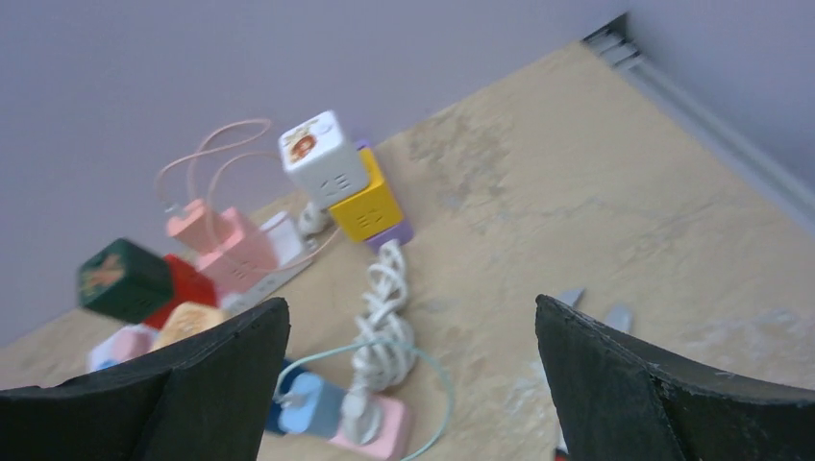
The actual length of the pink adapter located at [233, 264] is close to 4.3in.
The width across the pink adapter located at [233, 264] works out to 2.7in.
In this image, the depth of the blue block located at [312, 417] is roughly 12.2in.
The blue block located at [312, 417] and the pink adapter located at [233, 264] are 7.7in apart.
